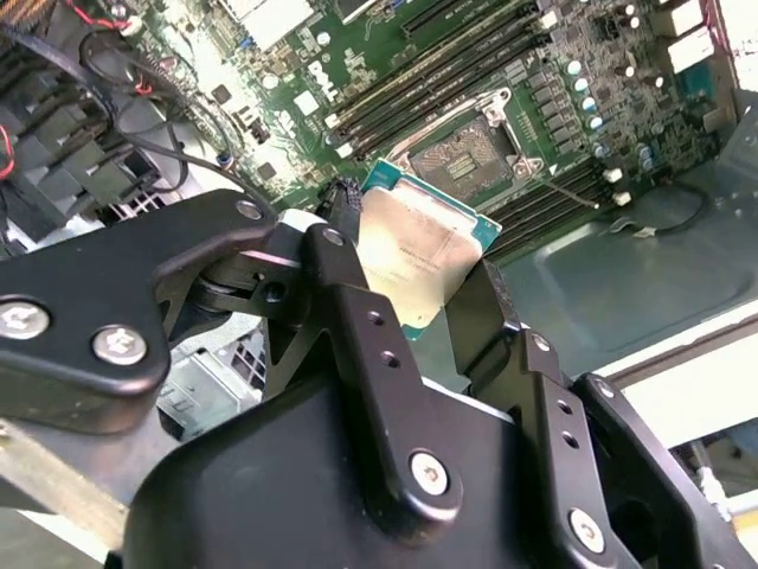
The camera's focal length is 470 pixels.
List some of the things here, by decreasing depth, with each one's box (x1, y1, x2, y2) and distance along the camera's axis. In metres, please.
1. black cable: [122, 132, 276, 217], 0.343 m
2. black cable: [611, 180, 713, 237], 0.328 m
3. green computer motherboard: [128, 0, 726, 256], 0.320 m
4. black RAM slot: [347, 24, 526, 138], 0.317 m
5. black RAM slot: [355, 37, 542, 159], 0.309 m
6. black RAM slot: [335, 0, 538, 130], 0.306 m
7. black cable: [78, 30, 136, 92], 0.290 m
8. black cable: [0, 24, 118, 128], 0.242 m

